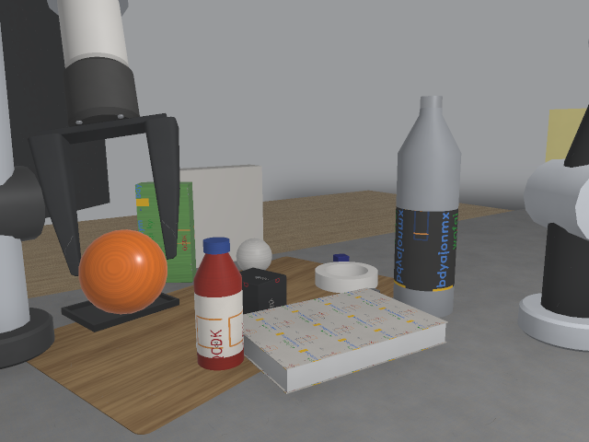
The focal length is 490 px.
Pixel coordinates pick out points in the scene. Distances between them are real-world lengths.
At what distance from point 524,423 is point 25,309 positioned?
0.567 m

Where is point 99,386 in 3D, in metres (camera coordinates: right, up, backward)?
(-0.207, -0.176, -0.524)

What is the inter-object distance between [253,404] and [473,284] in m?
0.514

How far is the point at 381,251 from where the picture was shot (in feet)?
3.553

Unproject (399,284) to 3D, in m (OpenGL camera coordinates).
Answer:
(0.155, -0.093, -0.723)

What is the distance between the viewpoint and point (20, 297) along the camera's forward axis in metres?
0.593

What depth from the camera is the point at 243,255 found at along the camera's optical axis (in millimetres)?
892

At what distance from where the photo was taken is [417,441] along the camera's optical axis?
43.0cm

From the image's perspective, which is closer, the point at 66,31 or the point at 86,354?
the point at 66,31

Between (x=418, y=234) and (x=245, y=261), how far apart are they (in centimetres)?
33.6

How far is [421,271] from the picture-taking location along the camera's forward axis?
69.6 centimetres

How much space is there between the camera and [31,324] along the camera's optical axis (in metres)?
0.602

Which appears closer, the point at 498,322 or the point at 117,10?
the point at 117,10

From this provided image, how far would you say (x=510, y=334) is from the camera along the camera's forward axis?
0.648 metres

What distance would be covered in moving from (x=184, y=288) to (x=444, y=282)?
42.6 cm

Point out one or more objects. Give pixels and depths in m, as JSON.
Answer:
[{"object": "book", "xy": [335, 336], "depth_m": 0.578}, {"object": "bottle", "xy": [218, 308], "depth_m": 0.543}]

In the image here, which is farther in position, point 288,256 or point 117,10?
point 288,256

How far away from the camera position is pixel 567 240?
60.5cm
